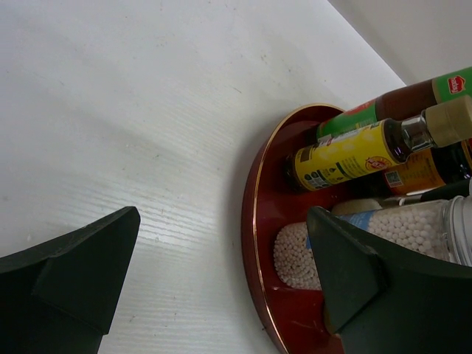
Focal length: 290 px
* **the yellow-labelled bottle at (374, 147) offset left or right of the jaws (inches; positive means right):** 4.5
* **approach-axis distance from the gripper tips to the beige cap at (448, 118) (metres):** 0.067
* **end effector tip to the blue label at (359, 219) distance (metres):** 0.109
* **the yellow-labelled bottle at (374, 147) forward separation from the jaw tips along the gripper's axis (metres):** 0.075
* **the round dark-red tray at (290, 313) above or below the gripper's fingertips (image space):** below
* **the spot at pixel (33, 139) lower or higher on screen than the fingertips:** higher
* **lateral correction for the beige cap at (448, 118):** right
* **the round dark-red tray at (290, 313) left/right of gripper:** right
